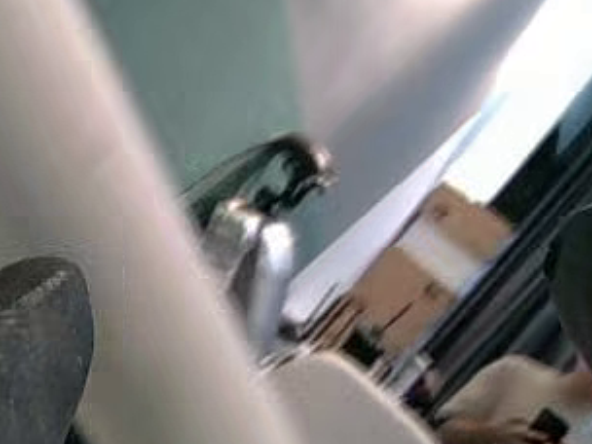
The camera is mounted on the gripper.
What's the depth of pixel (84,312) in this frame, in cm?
Approximately 10.2 centimeters
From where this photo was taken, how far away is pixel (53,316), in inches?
Approximately 3.4 inches
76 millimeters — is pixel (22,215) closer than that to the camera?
No
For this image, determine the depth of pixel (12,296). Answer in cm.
Approximately 8.2 centimeters
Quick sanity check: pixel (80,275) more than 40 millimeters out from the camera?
Yes
